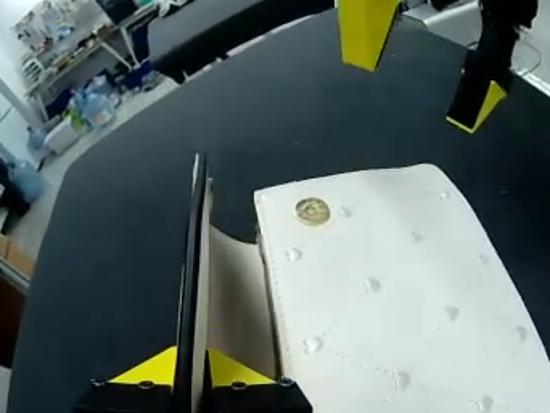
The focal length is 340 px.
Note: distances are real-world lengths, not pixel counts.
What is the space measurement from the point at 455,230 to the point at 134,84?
4.25 metres

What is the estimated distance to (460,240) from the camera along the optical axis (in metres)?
0.17

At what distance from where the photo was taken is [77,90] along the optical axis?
361.5 cm

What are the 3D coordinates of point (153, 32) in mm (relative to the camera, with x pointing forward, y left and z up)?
(1389, 523, 837)

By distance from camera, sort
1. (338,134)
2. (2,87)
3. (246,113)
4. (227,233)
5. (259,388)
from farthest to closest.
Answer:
(2,87)
(246,113)
(338,134)
(227,233)
(259,388)

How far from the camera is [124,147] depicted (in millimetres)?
575

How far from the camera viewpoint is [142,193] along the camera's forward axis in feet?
1.42

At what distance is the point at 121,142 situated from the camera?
599mm

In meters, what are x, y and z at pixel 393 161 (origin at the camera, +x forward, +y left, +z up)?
(0.299, -0.110, 0.042)

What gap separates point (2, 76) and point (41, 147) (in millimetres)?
1232

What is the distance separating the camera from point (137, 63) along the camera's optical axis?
3794mm

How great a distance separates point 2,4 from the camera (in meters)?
3.02

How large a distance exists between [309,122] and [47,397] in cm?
42.1

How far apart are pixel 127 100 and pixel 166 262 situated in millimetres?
3868

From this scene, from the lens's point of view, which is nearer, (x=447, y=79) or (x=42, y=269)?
(x=447, y=79)

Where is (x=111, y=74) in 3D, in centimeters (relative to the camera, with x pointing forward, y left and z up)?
(389.2, 205.1, 180.2)

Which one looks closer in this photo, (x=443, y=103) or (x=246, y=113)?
(x=443, y=103)

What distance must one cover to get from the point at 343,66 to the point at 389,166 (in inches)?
8.50

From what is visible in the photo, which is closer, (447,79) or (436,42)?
(447,79)

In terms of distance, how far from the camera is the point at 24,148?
3395mm

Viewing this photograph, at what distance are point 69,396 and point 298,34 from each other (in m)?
0.67

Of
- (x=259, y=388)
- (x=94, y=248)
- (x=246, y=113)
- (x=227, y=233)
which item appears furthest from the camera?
(x=246, y=113)

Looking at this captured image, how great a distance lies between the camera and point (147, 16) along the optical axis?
362.9 cm
